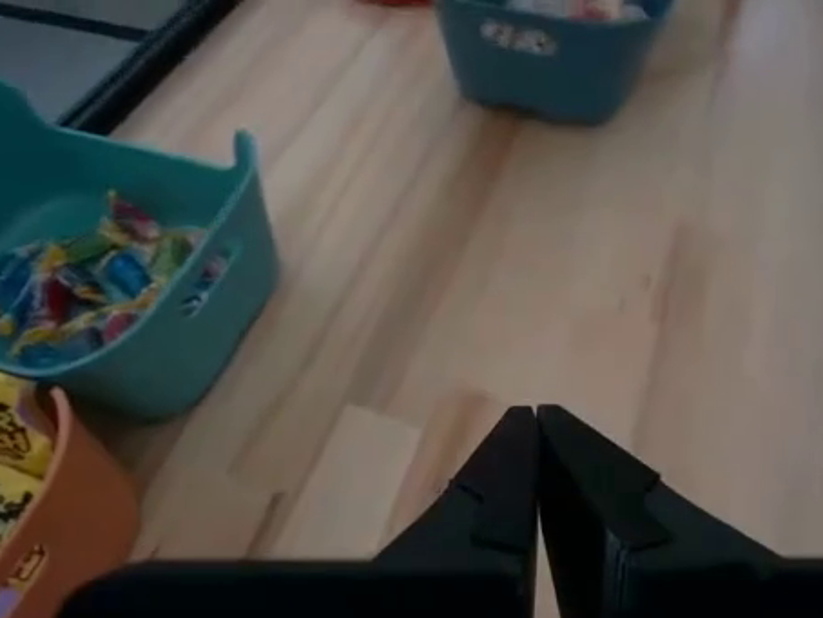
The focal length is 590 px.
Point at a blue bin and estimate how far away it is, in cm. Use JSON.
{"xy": [551, 66], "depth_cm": 34.4}
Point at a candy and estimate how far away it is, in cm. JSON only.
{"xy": [120, 269], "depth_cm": 32.4}
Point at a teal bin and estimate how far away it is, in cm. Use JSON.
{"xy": [8, 174], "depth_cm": 33.9}
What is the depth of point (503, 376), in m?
0.292
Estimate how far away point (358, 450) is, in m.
0.275
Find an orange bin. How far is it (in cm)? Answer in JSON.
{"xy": [80, 519], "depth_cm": 21.3}
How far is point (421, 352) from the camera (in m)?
0.301
